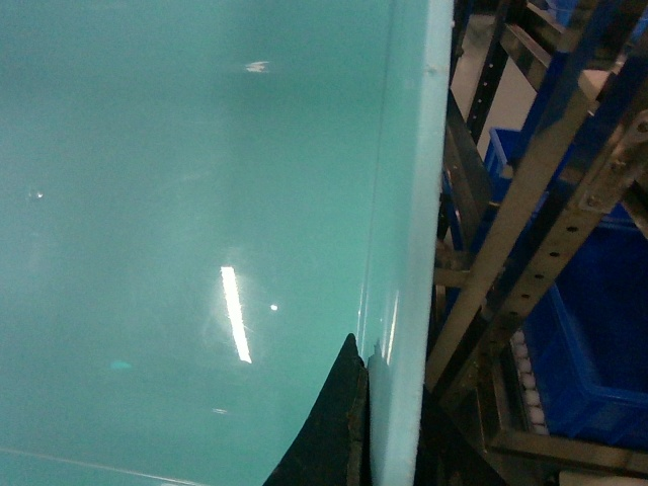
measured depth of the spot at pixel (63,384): 171 millimeters
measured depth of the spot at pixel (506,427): 772 millimeters
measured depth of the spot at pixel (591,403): 663 millimeters
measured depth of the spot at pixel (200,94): 166 millimeters
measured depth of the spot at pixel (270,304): 158 millimeters
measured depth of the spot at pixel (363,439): 74 millimeters
